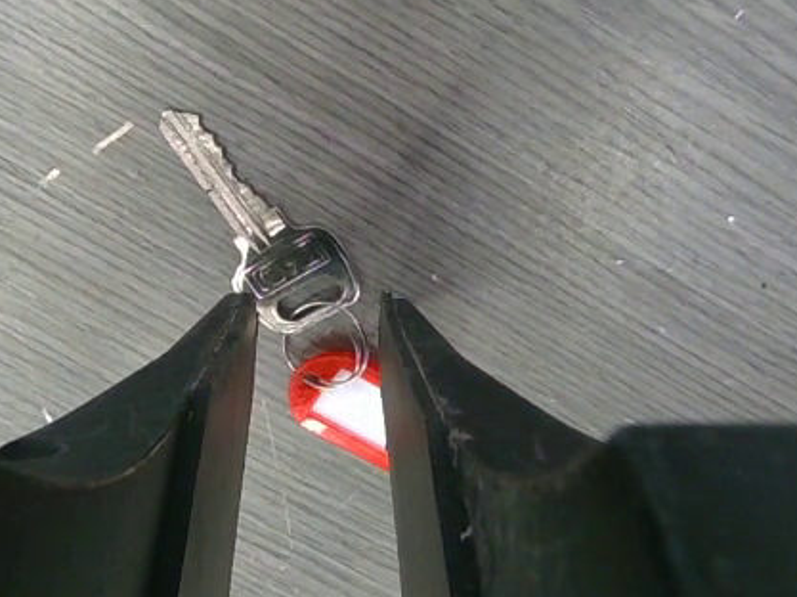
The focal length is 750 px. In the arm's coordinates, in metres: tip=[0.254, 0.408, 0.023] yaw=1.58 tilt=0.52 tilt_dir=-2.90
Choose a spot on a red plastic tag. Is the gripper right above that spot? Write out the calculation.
Red plastic tag: at (322, 370)
Where the gripper would land: (319, 299)
Error right in the image ≈ 0.001 m
Error up in the image ≈ -0.017 m
Image right, in the arm's axes = (cos(yaw), sin(yaw)) = (cos(1.58), sin(1.58)) = (-0.009, 1.000)
Image up, in the arm's axes = (-sin(yaw), cos(yaw)) = (-1.000, -0.009)
Move = error right · image right + error up · image up = 0.001 · (-0.009, 1.000) + (-0.017) · (-1.000, -0.009) = (0.017, 0.001) m
Target = tip + move = (0.254, 0.408) + (0.017, 0.001) = (0.271, 0.409) m
Length of the move = √(0.017² + 0.001²) = 0.017 m
Lined up (within 0.02 m)? 0.017 < 0.02, so yes
